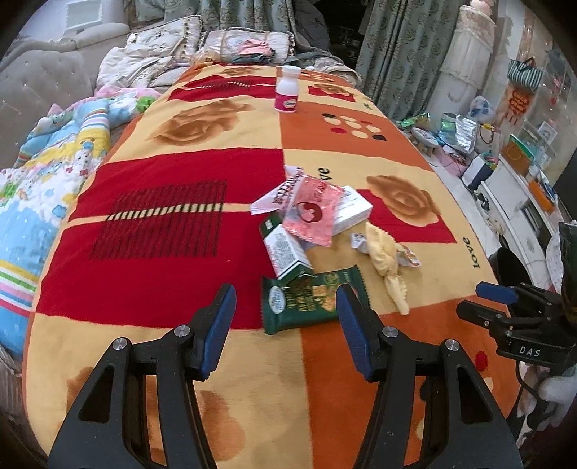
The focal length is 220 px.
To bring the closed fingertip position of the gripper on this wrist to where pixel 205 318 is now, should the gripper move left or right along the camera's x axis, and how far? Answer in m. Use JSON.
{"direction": "left", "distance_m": 0.034}

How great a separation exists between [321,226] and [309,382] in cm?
13.3

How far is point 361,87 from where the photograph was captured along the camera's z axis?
66.76 inches

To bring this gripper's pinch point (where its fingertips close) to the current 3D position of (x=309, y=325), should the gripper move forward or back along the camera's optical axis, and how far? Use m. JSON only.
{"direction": "forward", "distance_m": 0.045}

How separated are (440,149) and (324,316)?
2096 mm

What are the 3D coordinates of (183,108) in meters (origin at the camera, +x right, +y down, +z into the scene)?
(-0.224, -0.279, 0.392)

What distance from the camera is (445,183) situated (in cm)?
136.1

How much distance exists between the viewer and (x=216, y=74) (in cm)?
59.7

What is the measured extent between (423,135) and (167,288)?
2010 millimetres

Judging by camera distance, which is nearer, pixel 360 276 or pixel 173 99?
pixel 360 276

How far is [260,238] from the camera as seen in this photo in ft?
0.728

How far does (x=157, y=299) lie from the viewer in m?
0.167

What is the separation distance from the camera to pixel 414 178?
346 mm

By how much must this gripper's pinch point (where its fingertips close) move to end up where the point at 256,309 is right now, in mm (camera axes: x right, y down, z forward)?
(-24, 26, 47)

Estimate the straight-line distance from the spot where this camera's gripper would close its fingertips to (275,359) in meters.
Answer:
0.066

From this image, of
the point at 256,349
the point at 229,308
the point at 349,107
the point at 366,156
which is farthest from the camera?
the point at 349,107

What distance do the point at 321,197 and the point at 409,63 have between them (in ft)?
7.690

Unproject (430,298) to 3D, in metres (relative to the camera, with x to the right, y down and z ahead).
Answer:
(0.160, 0.070, 0.202)

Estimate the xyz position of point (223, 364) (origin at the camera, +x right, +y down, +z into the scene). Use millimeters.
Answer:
(-48, 98, 146)

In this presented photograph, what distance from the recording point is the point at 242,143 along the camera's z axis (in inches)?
12.90

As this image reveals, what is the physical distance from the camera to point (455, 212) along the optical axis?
31.0 centimetres

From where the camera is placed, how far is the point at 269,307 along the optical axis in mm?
172

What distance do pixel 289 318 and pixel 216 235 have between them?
0.358 ft

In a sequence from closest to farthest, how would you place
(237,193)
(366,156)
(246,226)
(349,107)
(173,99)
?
(246,226) → (237,193) → (366,156) → (173,99) → (349,107)

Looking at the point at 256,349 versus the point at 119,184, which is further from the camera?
the point at 119,184

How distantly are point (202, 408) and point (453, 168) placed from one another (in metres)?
2.153

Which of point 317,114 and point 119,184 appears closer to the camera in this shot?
point 119,184
